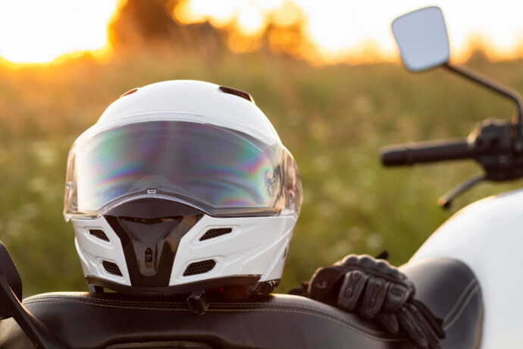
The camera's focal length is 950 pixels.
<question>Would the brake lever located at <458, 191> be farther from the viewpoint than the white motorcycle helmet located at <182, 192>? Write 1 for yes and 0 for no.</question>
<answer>1</answer>
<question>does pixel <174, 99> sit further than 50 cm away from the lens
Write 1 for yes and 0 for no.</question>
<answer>1</answer>
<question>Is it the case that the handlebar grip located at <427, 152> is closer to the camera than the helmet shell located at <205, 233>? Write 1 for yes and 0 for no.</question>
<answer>0</answer>
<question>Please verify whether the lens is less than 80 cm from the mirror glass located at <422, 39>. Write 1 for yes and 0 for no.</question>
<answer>0</answer>
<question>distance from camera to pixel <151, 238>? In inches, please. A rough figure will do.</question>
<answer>38 in</answer>
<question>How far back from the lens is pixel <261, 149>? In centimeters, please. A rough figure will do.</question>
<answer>105 cm</answer>
